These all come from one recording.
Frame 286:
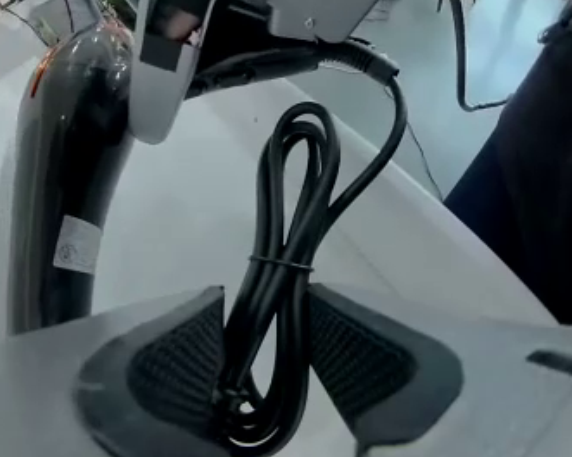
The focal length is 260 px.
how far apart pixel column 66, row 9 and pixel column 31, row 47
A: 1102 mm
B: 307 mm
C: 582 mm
B
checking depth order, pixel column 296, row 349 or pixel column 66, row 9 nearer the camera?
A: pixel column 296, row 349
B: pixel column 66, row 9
A
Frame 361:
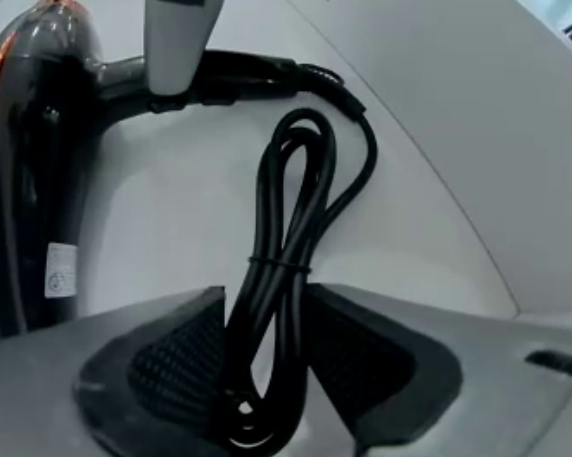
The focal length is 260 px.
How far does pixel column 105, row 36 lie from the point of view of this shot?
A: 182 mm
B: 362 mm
A
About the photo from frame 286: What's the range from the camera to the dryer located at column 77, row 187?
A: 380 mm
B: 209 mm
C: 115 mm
C
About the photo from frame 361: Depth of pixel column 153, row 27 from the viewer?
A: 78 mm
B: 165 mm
A
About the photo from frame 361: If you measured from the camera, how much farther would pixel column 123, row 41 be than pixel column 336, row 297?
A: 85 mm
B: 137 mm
A
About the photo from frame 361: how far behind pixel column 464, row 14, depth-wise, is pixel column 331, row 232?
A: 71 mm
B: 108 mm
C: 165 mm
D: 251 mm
A
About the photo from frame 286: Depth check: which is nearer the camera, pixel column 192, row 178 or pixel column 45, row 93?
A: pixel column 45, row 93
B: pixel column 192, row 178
A
